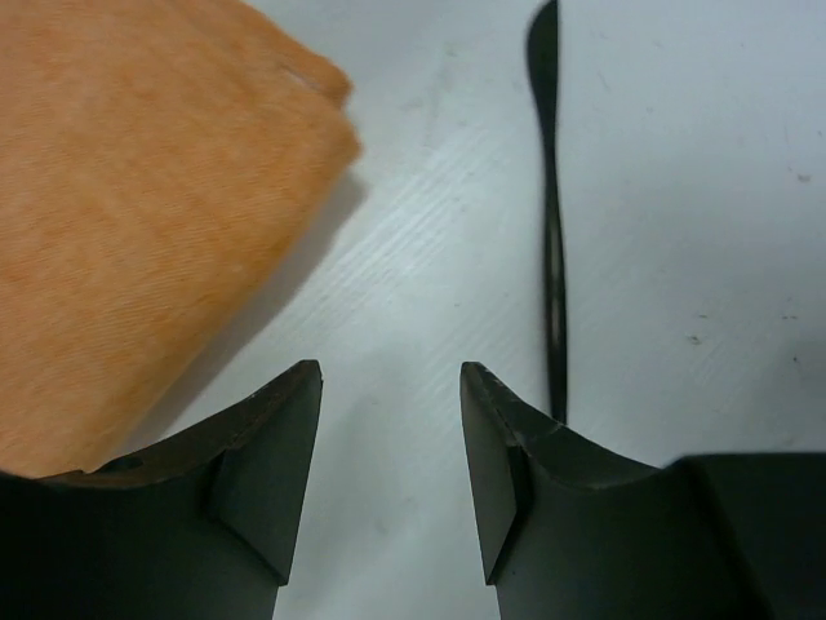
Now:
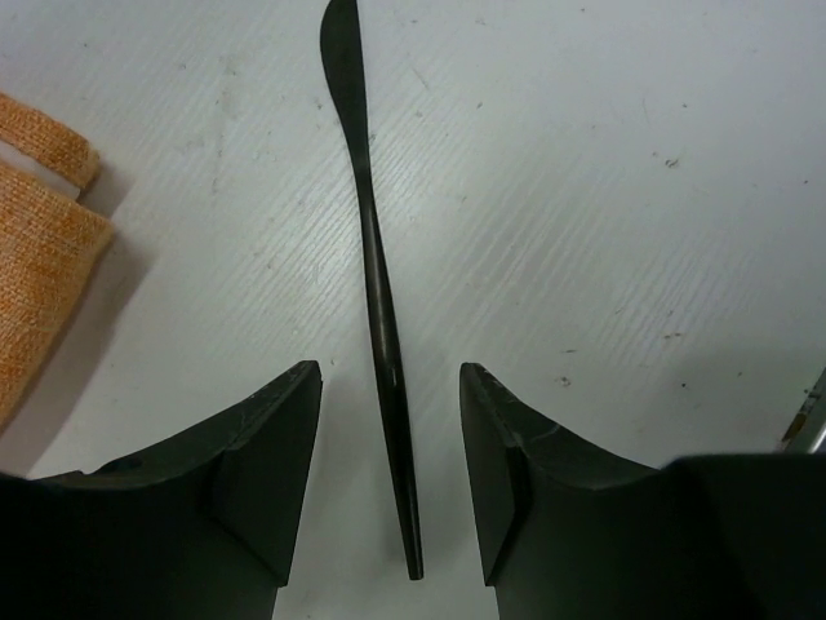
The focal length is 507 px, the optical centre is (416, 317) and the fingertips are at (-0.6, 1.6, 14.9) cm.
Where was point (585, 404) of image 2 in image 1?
[709, 363]
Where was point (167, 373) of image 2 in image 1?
[371, 282]
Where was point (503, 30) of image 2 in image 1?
[676, 53]
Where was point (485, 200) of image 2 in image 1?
[646, 185]
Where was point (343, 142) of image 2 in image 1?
[536, 121]
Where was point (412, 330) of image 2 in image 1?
[577, 276]
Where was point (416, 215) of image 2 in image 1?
[589, 188]
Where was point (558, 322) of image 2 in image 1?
[694, 290]
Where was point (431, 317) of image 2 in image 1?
[593, 269]
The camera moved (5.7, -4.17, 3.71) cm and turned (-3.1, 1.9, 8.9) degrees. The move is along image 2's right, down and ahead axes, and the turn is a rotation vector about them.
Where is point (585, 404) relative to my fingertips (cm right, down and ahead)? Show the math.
Match in image 1: (709, 363)
Lens distortion: small
With the camera's turn undone = (709, 363) rotated by (3.1, -1.9, -8.9) degrees = (688, 291)
Disparity in y = 291 − 404 = -113 px
Pixels from centre = 291 − 317 = -26 px
Depth = (focal length × move down − pixels from centre × move ahead) ÷ disparity = (507 × (-4.17) − (-26) × 3.71) ÷ (-113) = (-2114.19 − (-96.46)) ÷ (-113) = -2017.73 ÷ (-113) = 17.9 cm
Right of the camera = (x − centre x) × depth ÷ focal length = (585 − 416) × 17.9 ÷ 507 = 6.0 cm
Down from the camera = (y − centre y) × depth ÷ focal length = (404 − 317) × 17.9 ÷ 507 = 3.1 cm
From the fingertips = (right, down, depth) − fingertips = (6.0, 3.1, 17.9) − (-0.6, 1.6, 14.9) = (6.6, 1.5, 3.0) cm
Would closing now pinch that exact spot? no
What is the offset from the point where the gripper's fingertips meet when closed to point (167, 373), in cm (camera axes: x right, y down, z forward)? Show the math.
Match in image 1: (371, 282)
Lens distortion: small
With the camera's turn undone = (371, 282) rotated by (3.1, -1.9, -8.9) degrees = (347, 263)
Disparity in x = 347 − 167 = 180 px
Pixels from centre = 347 − 416 = -69 px
Depth = (focal length × move right − pixels from centre × move ahead) ÷ disparity = (507 × 5.7 − (-69) × 3.71) ÷ 180 = (2889.9 − (-255.99)) ÷ 180 = 3145.89 ÷ 180 = 17.5 cm
Right of the camera = (x − centre x) × depth ÷ focal length = (167 − 416) × 17.5 ÷ 507 = -8.6 cm
Down from the camera = (y − centre y) × depth ÷ focal length = (373 − 317) × 17.5 ÷ 507 = 1.9 cm
From the fingertips = (right, down, depth) − fingertips = (-8.6, 1.9, 17.5) − (-0.6, 1.6, 14.9) = (-8.0, 0.3, 2.6) cm
Would closing now pinch that exact spot? no
